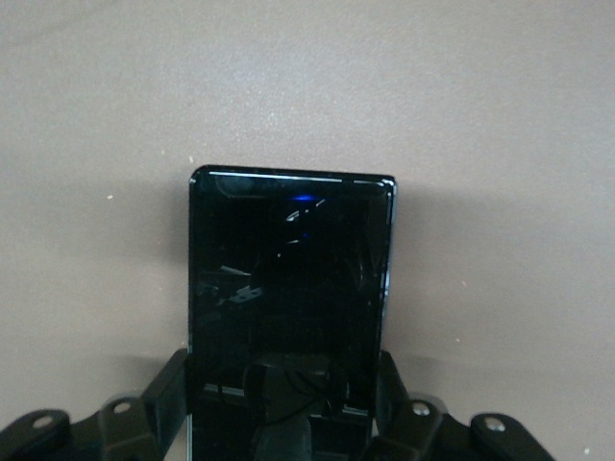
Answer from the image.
Q: Tell me the distance from the viewpoint to the phone @ column 290, row 260. Round it.
A: 13cm.
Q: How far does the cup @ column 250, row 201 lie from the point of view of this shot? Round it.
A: I don't see the cup anywhere in the frame.
